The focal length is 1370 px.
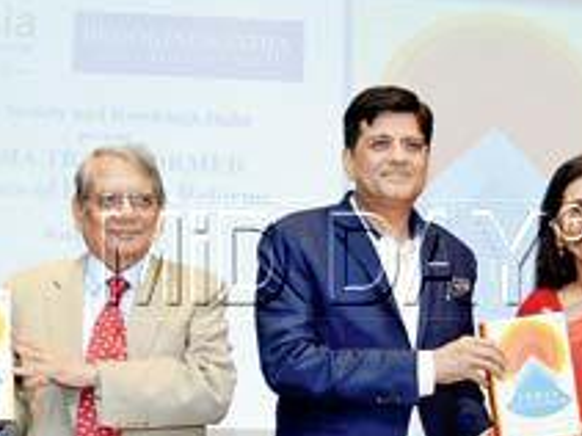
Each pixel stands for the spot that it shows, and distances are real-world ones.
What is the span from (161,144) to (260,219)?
1.17ft

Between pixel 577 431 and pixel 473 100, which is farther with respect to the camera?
pixel 473 100

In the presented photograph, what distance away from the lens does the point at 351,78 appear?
13.3 feet

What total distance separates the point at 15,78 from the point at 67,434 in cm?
180

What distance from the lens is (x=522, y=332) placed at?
7.91 ft

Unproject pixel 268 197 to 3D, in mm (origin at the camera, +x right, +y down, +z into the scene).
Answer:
(-63, -60, 3994)

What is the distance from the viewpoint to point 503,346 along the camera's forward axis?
241cm

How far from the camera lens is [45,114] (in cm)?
398

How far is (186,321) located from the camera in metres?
2.49

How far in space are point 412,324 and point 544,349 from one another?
0.95 feet

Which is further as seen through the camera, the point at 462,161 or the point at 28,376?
the point at 462,161

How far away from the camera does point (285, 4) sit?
410 centimetres

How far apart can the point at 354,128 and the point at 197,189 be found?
1.35m

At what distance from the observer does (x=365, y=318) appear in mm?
2514

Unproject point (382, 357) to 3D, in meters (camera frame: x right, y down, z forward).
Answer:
(0.16, 0.25, 2.42)

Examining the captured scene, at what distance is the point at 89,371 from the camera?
2.37 m

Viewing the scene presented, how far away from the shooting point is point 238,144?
4011 millimetres

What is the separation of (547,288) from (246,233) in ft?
4.60

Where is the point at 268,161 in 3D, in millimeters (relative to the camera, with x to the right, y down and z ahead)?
(-63, -164, 4008)

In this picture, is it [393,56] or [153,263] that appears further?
[393,56]

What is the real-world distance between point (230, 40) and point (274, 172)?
412mm
